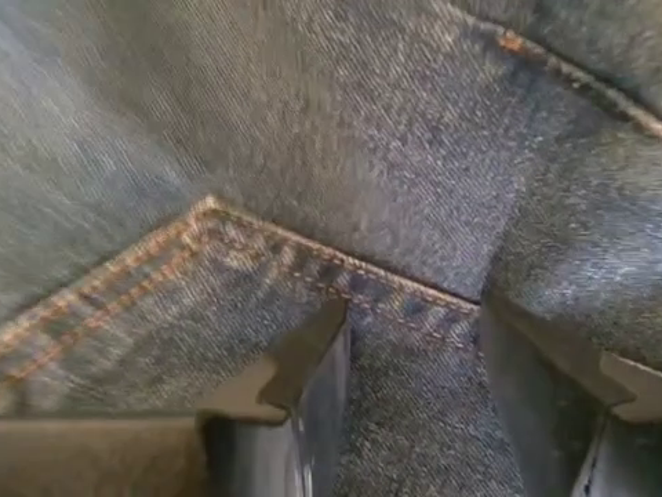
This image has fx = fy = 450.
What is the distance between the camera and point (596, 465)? About 2.3 inches from the camera.
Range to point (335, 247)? Roughly 4.3 inches.
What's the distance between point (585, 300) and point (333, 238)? It comes to 2.4 inches.
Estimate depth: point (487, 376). The depth is 4.1 inches.
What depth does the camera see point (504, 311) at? That's 3.6 inches.
